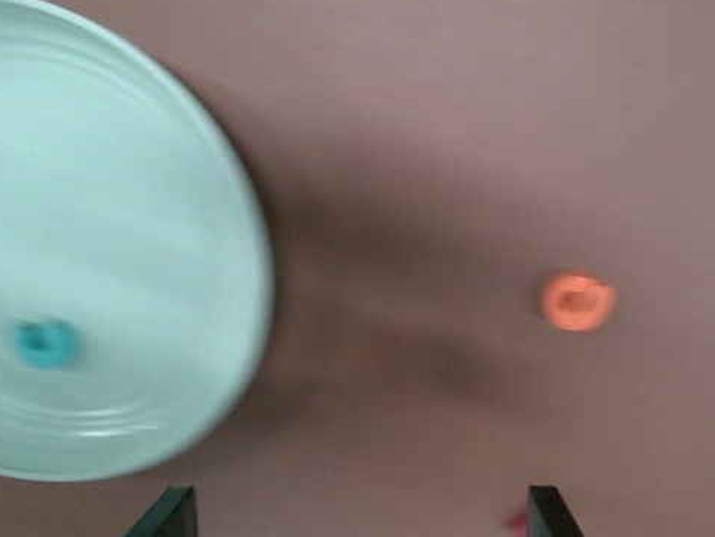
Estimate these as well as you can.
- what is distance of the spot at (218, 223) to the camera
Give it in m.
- Roughly 0.239 metres.
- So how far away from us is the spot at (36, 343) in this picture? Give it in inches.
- Roughly 10.4 inches.
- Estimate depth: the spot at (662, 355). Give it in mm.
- Roughly 252 millimetres.
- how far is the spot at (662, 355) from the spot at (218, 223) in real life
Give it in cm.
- Roughly 20.4 centimetres.
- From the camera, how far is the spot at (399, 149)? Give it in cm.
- Roughly 23.5 centimetres.
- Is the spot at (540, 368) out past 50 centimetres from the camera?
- No.
